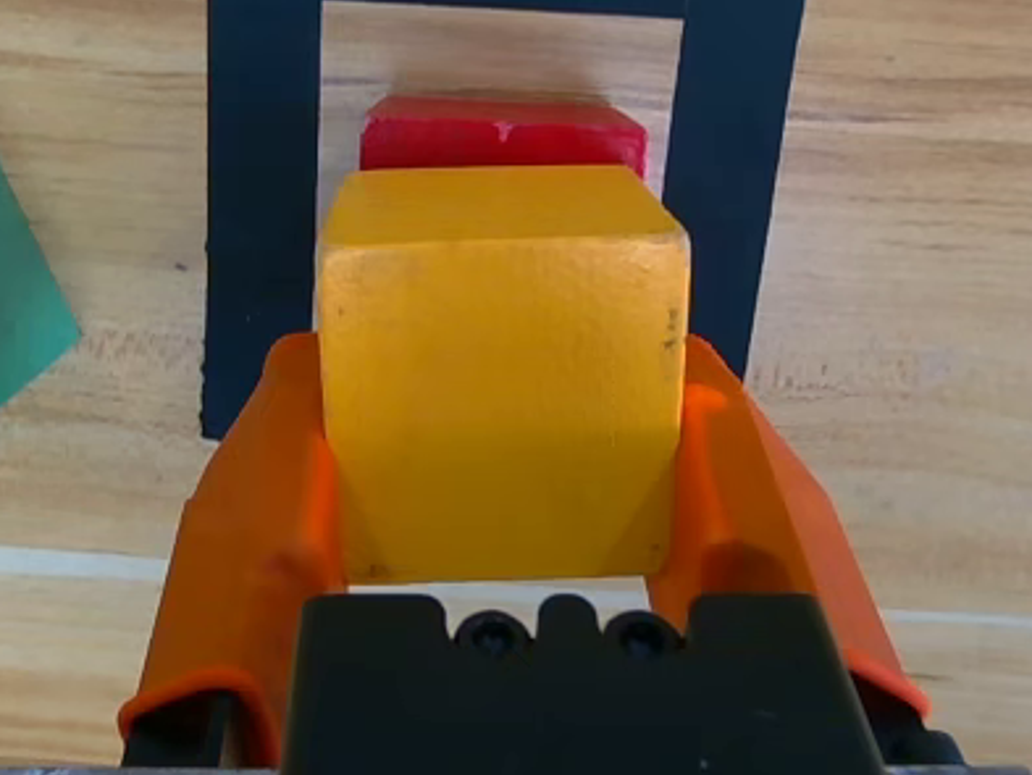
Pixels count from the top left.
How far should the jaws open to grab the small matte yellow cube? Use centimeters. Roughly is fine. Answer in JSON. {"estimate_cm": 4}
How far back from the lens is the small matte yellow cube? Use centimeters. Roughly is fine. Answer in JSON. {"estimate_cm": 11}
